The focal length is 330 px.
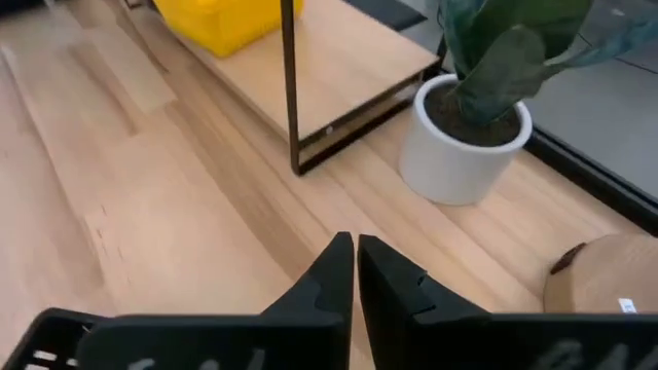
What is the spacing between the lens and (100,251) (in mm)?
260

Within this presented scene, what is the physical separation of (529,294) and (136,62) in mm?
486

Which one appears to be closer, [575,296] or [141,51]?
[575,296]

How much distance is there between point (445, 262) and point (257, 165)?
18.8 cm

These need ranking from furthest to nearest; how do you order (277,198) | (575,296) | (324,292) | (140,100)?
(140,100)
(277,198)
(575,296)
(324,292)

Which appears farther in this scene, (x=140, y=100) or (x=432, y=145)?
(x=140, y=100)

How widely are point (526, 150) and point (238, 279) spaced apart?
0.314m

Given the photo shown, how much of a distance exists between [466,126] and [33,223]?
362 millimetres

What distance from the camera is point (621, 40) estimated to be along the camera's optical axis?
0.156m

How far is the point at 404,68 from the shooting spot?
0.354 meters

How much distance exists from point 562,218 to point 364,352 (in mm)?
219

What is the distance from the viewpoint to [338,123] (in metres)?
0.305

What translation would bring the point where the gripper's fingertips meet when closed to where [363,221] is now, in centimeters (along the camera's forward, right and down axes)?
(18.0, 2.0, 1.2)

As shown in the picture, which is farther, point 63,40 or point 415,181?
point 63,40

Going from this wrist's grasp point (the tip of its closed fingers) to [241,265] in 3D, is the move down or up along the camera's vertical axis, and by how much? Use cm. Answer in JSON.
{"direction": "down", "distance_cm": 4.3}

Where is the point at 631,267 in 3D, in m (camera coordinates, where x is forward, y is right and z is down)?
(0.240, 0.220, 0.059)

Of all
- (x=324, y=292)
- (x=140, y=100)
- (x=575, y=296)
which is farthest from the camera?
(x=140, y=100)

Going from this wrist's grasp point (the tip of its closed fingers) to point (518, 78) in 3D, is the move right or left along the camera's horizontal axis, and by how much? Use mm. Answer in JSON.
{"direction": "right", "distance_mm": 103}

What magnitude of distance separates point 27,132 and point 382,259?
0.413 meters

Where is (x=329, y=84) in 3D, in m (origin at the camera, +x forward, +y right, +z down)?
(0.334, 0.002, -0.101)

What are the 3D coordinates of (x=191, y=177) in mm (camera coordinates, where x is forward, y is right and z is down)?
(309, -126, -8)

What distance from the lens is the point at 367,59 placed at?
14.33 inches

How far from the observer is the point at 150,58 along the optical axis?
0.417m

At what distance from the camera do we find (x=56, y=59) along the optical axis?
408 millimetres

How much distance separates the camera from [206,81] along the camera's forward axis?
0.395 meters

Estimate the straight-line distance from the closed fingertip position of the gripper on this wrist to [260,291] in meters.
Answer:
0.163

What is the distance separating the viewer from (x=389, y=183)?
0.316 metres
